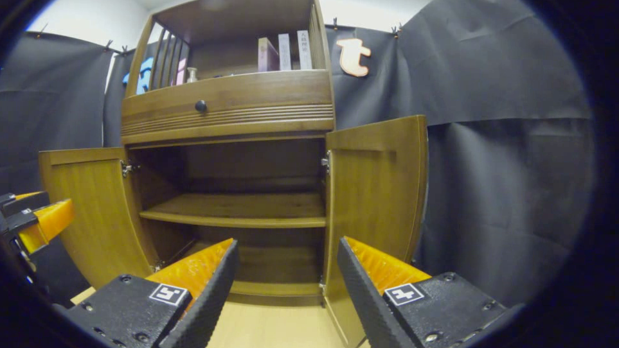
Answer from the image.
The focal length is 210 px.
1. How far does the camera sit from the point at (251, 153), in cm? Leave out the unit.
75.5
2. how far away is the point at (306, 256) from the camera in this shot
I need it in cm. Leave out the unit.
72.4
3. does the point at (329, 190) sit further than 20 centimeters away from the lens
yes
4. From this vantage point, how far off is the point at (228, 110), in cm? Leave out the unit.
38.9
